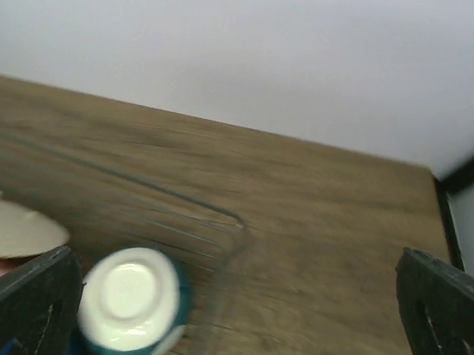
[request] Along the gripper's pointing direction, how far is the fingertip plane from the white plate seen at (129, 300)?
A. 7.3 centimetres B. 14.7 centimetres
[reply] B
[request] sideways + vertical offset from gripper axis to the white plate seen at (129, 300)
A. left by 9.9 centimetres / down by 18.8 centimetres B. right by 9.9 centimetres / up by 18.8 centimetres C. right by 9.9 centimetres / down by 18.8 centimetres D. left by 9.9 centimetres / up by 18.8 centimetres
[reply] A
